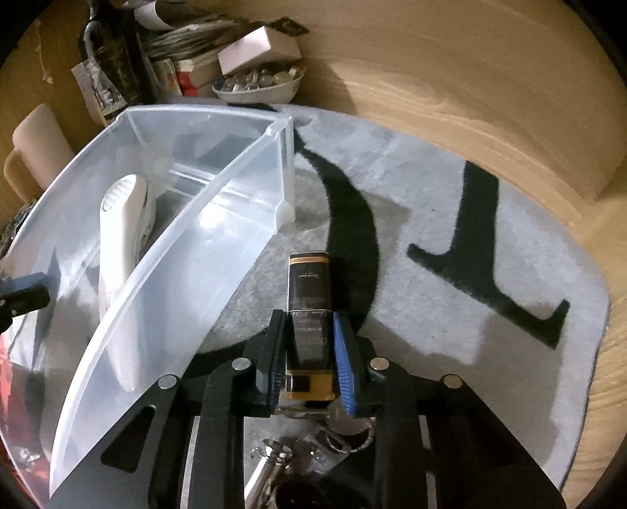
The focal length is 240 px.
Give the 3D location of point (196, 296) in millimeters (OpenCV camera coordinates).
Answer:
(-51, 17, 101)

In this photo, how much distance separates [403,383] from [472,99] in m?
0.283

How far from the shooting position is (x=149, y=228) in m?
0.146

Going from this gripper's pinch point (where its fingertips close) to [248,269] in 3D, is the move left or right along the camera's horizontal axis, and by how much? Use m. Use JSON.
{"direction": "left", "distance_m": 0.037}

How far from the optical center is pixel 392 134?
214mm

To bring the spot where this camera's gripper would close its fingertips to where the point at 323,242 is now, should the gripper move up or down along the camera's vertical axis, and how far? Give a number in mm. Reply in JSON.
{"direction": "up", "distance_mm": 47}

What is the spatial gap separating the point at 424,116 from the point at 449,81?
2.31 inches

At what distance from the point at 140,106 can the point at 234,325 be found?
0.182m

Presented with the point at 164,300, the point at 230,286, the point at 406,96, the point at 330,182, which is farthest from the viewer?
the point at 406,96

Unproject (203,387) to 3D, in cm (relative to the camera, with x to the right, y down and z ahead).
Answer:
(-3.5, 4.3, 6.8)

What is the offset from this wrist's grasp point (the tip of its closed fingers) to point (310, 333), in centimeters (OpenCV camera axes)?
(0.0, -0.2, -1.9)

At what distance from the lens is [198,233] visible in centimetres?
8.5

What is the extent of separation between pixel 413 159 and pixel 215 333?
21.3cm

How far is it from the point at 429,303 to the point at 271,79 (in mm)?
258

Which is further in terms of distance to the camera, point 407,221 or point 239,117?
point 407,221

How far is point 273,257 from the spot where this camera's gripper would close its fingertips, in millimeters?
48

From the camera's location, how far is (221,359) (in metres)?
0.118

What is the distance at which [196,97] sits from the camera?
0.712ft

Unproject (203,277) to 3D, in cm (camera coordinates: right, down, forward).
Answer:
(-4.6, 0.8, 10.1)

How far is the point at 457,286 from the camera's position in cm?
13.7

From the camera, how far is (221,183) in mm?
81

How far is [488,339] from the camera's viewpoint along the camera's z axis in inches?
4.65

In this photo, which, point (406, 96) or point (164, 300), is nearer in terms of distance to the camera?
point (164, 300)

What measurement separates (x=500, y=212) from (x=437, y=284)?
11.1cm

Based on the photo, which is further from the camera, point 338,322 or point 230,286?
point 230,286

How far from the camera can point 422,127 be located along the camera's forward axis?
23.7 centimetres

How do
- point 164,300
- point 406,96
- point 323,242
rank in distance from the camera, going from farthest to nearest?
point 406,96 → point 323,242 → point 164,300
